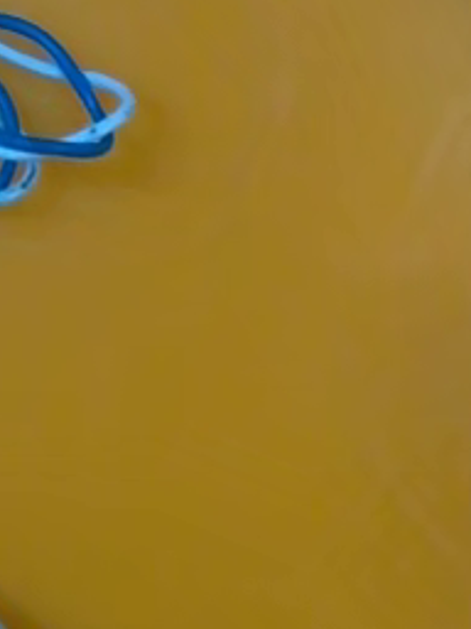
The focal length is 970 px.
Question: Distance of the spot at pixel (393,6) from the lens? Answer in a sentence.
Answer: The spot at pixel (393,6) has a depth from the camera of 3.2 inches.

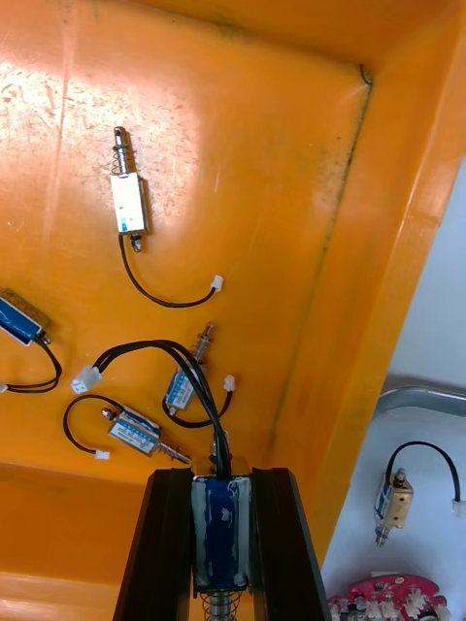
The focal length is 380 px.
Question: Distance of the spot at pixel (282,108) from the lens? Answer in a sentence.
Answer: The spot at pixel (282,108) has a depth from the camera of 7.8 inches.

